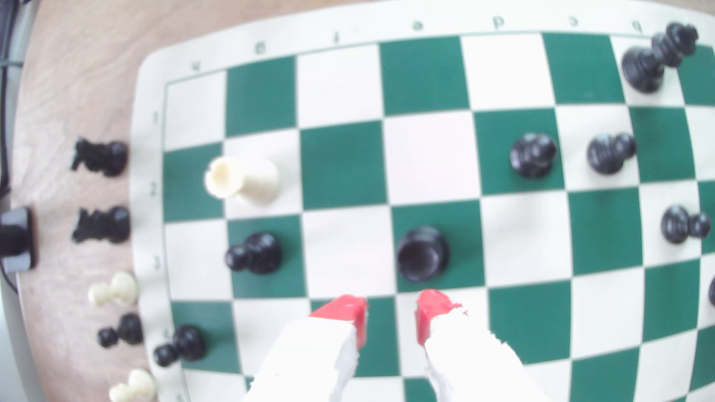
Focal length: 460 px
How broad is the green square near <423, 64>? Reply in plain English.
It's about 3.6 centimetres across.

